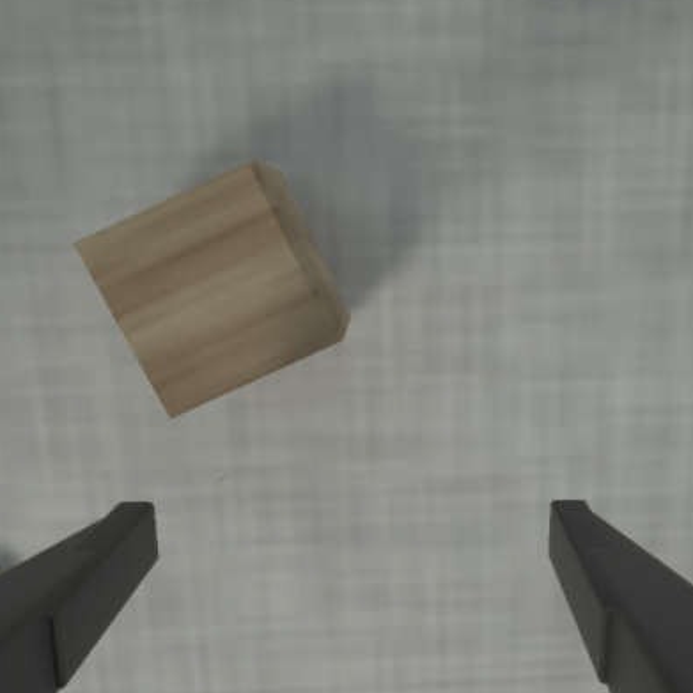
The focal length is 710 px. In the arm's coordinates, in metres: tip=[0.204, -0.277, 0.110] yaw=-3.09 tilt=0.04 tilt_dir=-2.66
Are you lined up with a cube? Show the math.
Cube: at (217, 286)
Spot straight below the gripper: (365, 410)
Error right in the picture ≈ -0.031 m
Error up in the picture ≈ 0.041 m
Picture right, in the arm's axes = (cos(yaw), sin(yaw)) = (cos(-3.09), sin(-3.09)) = (-0.999, -0.052)
Picture up, in the arm's axes = (-sin(yaw), cos(yaw)) = (0.052, -0.999)
Move = error right × picture right + error up × picture up = -0.031 × (-0.999, -0.052) + 0.041 × (0.052, -0.999) = (0.033, -0.039) m
New position = tip + move = (0.204, -0.277) + (0.033, -0.039) = (0.237, -0.316) m
Distance to move = √(0.033² + (-0.039)²) = 0.051 m
Lined up (within 0.02 m)? 0.051 ≥ 0.02, so no
